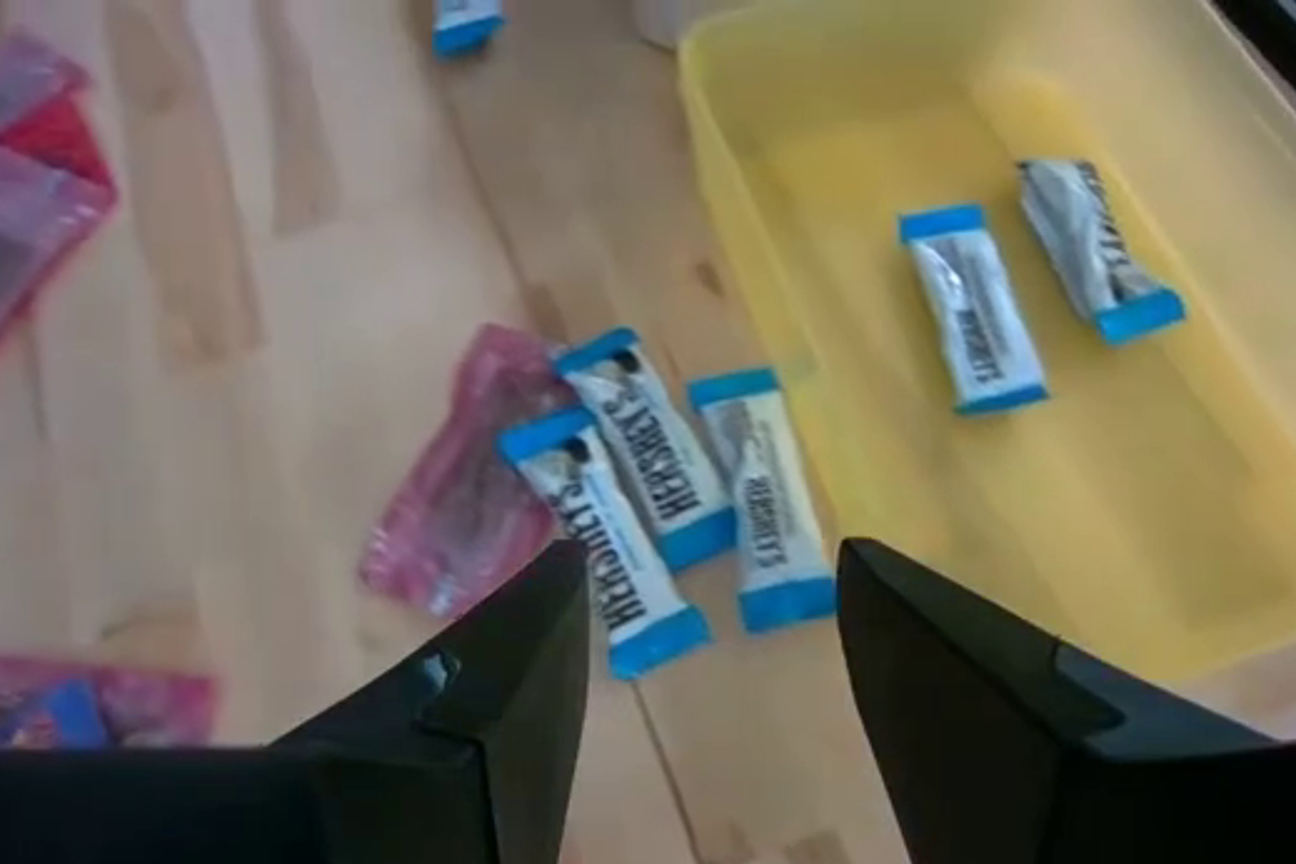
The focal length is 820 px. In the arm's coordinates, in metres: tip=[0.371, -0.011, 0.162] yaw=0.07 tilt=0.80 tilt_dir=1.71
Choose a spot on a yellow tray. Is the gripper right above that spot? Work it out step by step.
Yellow tray: at (1287, 475)
Where the gripper would land: (728, 722)
Gap right in the picture ≈ 0.200 m
Gap up in the picture ≈ 0.081 m
Picture right, in the arm's axes = (cos(yaw), sin(yaw)) = (cos(0.07), sin(0.07)) = (0.998, 0.070)
Picture up, in the arm's axes = (-sin(yaw), cos(yaw)) = (-0.070, 0.998)
Move = gap right · picture right + gap up · picture up = 0.200 · (0.998, 0.070) + 0.081 · (-0.070, 0.998) = (0.194, 0.095) m
New position = tip + move = (0.371, -0.011) + (0.194, 0.095) = (0.565, 0.084) m
Length of the move = √(0.194² + 0.095²) = 0.216 m
Lined up (within 0.02 m)? 0.216 ≥ 0.02, so no
